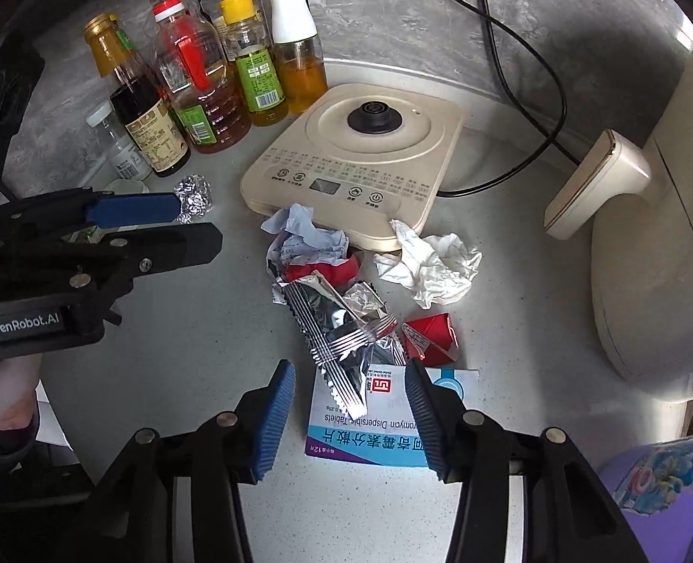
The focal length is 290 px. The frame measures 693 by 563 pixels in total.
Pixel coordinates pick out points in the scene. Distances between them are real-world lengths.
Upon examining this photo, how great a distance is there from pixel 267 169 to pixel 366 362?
19.2cm

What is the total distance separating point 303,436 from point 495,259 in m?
0.199

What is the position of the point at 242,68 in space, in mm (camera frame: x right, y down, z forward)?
(-118, -244, 248)

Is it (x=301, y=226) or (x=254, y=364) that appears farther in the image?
(x=254, y=364)

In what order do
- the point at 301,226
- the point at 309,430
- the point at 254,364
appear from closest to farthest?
the point at 309,430
the point at 301,226
the point at 254,364

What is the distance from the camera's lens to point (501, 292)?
0.203m

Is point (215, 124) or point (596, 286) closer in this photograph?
point (596, 286)

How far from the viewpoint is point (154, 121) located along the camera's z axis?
0.789 ft

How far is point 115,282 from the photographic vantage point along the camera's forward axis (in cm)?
6.1

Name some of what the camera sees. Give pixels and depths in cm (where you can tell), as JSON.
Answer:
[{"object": "tissue", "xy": [429, 263], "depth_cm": 19.9}, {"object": "silver foil wrapper", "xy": [335, 343], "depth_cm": 13.5}, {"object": "blue medicine box", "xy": [373, 438], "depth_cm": 15.0}, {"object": "purple bag", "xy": [670, 485]}]

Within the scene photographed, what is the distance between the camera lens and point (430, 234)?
9.05 inches

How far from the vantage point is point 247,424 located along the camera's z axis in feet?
0.238

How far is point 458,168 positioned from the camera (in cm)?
26.2

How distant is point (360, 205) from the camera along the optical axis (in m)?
0.216

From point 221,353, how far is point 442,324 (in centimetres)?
16.4

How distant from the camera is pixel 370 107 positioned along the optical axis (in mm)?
251

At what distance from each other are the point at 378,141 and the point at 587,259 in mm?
232

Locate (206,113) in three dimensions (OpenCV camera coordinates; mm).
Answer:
(-158, -191, 260)
